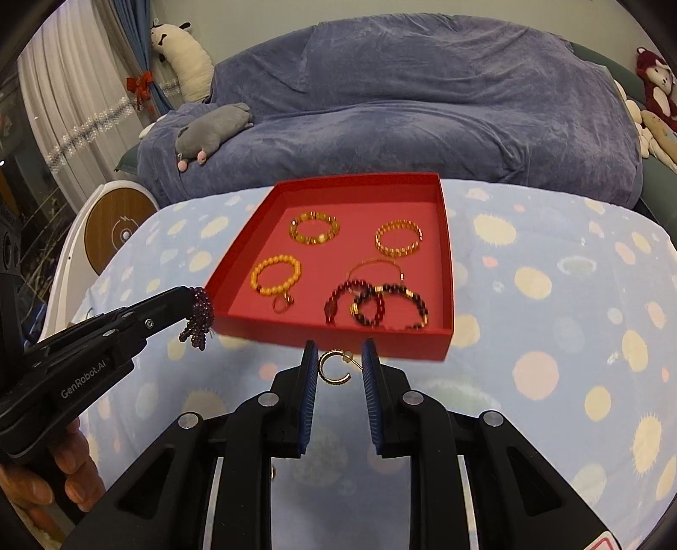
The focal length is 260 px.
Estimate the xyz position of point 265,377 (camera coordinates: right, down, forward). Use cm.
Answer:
(-6.8, 9.4, 22.7)

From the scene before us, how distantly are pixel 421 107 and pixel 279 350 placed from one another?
0.959m

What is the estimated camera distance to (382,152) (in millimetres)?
758

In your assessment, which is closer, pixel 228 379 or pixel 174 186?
pixel 228 379

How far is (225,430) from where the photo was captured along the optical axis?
63mm

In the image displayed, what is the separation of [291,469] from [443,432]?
0.169 m

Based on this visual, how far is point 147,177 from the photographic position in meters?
0.985

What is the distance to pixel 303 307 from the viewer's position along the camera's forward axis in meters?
0.273

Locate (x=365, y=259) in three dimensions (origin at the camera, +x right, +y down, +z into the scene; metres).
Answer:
(0.031, -0.018, 0.304)

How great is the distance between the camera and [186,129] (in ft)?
3.052

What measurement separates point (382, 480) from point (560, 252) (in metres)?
0.319

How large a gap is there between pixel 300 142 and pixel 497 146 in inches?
25.69

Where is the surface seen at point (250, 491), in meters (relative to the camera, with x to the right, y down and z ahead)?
(-0.020, 0.048, 0.042)

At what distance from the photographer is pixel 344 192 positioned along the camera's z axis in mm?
374

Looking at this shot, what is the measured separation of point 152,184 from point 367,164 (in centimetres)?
103.2

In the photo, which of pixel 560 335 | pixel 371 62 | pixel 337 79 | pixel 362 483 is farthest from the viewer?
pixel 337 79

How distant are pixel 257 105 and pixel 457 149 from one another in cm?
110.8

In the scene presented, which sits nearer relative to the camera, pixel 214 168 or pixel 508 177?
pixel 508 177

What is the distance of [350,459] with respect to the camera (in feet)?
0.539

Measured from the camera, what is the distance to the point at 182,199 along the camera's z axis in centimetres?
103.5

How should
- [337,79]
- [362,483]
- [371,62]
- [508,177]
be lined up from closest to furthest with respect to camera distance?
[362,483], [508,177], [371,62], [337,79]

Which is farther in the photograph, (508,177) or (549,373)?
(508,177)

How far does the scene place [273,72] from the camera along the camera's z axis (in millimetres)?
1102
